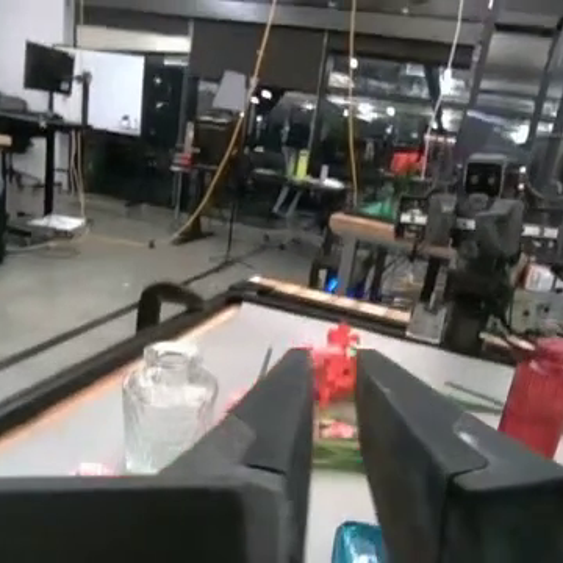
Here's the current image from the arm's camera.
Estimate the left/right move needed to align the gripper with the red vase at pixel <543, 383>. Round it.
21 centimetres to the right
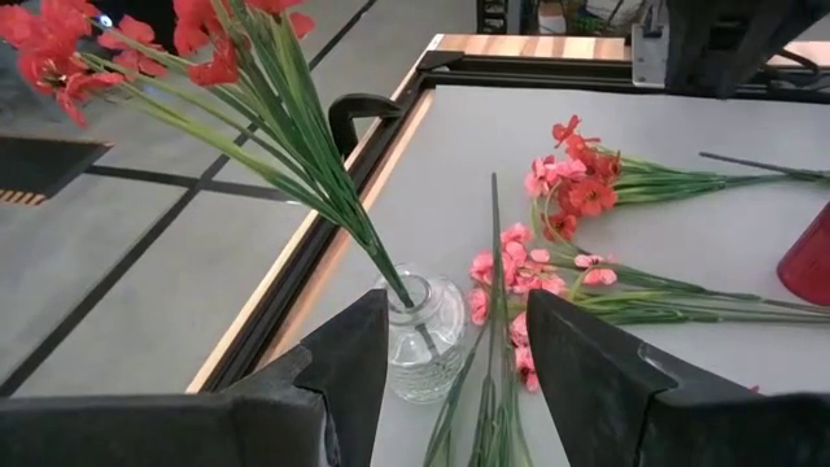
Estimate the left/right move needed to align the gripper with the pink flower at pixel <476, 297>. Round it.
4 centimetres to the right
